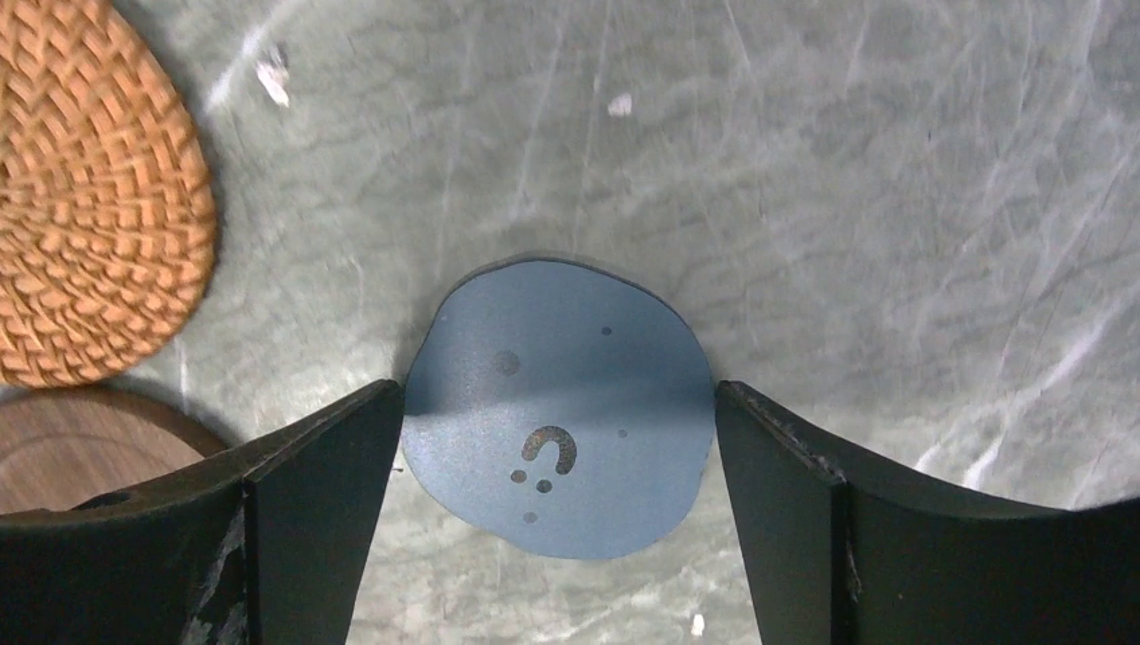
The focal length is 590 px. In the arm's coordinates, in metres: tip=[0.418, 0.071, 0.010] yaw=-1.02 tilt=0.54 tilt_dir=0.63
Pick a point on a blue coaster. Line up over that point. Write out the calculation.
Blue coaster: at (559, 426)
Where the gripper would land: (558, 391)
Offset right in the image ≈ 0.000 m
Offset up in the image ≈ -0.009 m
Image right, in the arm's axes = (cos(yaw), sin(yaw)) = (cos(-1.02), sin(-1.02)) = (0.523, -0.852)
Image up, in the arm's axes = (-sin(yaw), cos(yaw)) = (0.852, 0.523)
Move = offset right * image right + offset up * image up = 0.000 * (0.523, -0.852) + (-0.009) * (0.852, 0.523) = (-0.008, -0.005) m
Target = tip + move = (0.418, 0.071) + (-0.008, -0.005) = (0.410, 0.066) m
Length of the move = sqrt((-0.008)^2 + (-0.005)^2) = 0.009 m
Lined up before moving (within 0.02 m)? 0.009 < 0.02, so yes
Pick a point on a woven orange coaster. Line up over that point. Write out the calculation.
Woven orange coaster: at (108, 218)
Where the gripper would land: (558, 391)
Offset right in the image ≈ -0.103 m
Offset up in the image ≈ 0.046 m
Image right, in the arm's axes = (cos(yaw), sin(yaw)) = (cos(-1.02), sin(-1.02)) = (0.523, -0.852)
Image up, in the arm's axes = (-sin(yaw), cos(yaw)) = (0.852, 0.523)
Move = offset right * image right + offset up * image up = -0.103 * (0.523, -0.852) + 0.046 * (0.852, 0.523) = (-0.015, 0.112) m
Target = tip + move = (0.418, 0.071) + (-0.015, 0.112) = (0.403, 0.183) m
Length of the move = sqrt((-0.015)^2 + 0.112^2) = 0.113 m
Lined up before moving (within 0.02 m)? 0.113 >= 0.02, so no
